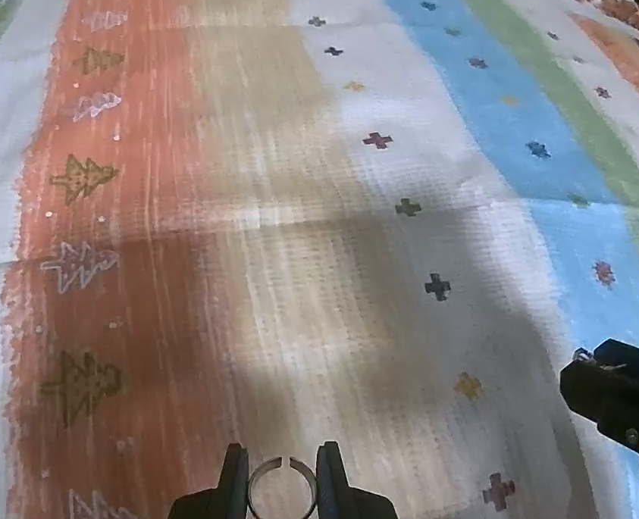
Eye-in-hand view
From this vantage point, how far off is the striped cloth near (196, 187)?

Depth: 10.4 inches.

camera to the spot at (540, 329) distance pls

9.8 inches or so.

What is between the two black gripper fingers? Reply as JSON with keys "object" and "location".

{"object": "open metal ring", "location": "between the two black gripper fingers"}

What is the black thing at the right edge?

A black mechanical part, perhaps another gripper's finger

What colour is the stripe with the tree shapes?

Orange-red

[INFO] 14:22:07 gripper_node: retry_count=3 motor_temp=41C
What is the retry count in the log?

The retry count is 3.

